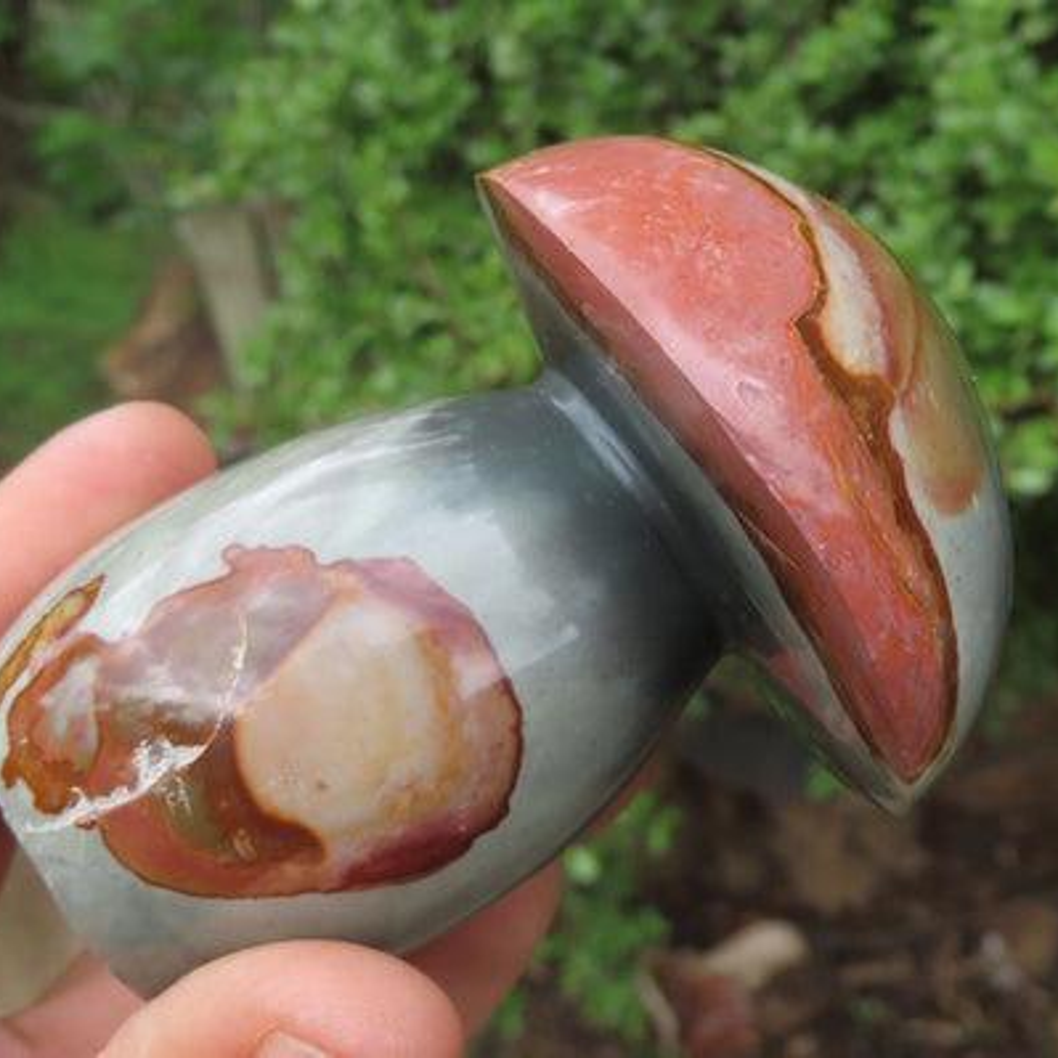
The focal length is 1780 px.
If you measured the mushroom cap with a tape, what would you get along its longest side in mm? Roughly is fine. Leave out the unit.
59
Longest visible extent of the mushroom stem in mm? Roughly is fine. Leave out the unit.
68
What is the real-world size of the polished jasper mushroom at its longest in mm? Roughly is fine. Leave out the unit.
96
how wide would u say the polished jasper mushroom is
Answer in mm. Roughly is fine. Leave out the unit.
57
Before I do anything, I need to know how wide the mushroom stem is. Answer in mm. Roughly is fine. Leave out the unit.
46
